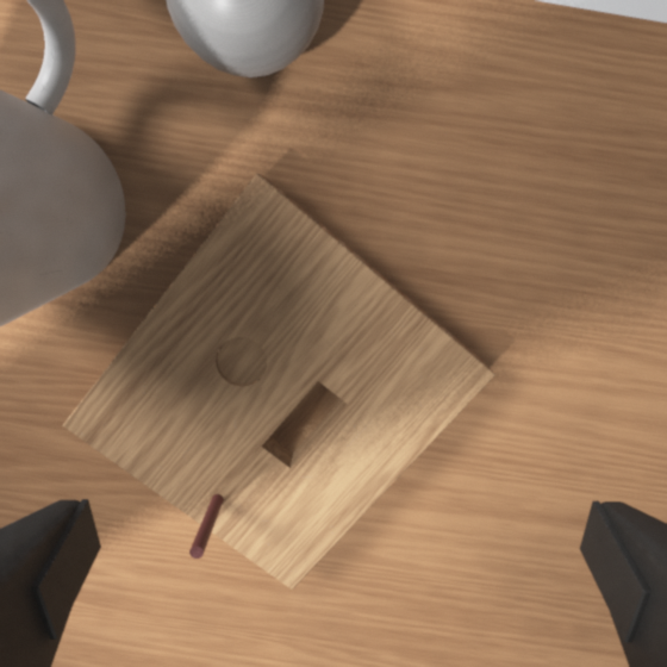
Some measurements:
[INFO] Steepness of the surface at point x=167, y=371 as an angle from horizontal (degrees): 0°
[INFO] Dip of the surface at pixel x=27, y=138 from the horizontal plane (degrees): 86°
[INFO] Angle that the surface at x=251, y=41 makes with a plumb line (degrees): 40°
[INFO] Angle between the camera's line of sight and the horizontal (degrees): 77°
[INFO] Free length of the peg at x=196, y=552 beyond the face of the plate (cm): 4 cm
